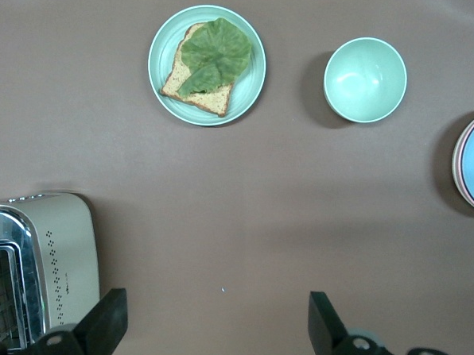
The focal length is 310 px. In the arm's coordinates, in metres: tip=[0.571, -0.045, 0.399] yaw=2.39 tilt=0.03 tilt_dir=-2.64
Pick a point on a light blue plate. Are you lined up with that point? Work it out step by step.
Light blue plate: at (248, 85)
Spot straight below the gripper: (230, 213)
Gap right in the image ≈ 0.036 m
Gap up in the image ≈ 0.225 m
Image right, in the arm's axes = (cos(yaw), sin(yaw)) = (cos(2.39), sin(2.39)) = (-0.731, 0.683)
Image up, in the arm's axes = (-sin(yaw), cos(yaw)) = (-0.683, -0.731)
Move = gap right * image right + gap up * image up = 0.036 * (-0.731, 0.683) + 0.225 * (-0.683, -0.731) = (-0.180, -0.140) m
New position = tip + move = (0.571, -0.045) + (-0.180, -0.140) = (0.391, -0.185) m
Distance to move = sqrt((-0.180)^2 + (-0.140)^2) = 0.228 m
Lined up (within 0.02 m)? 0.228 >= 0.02, so no
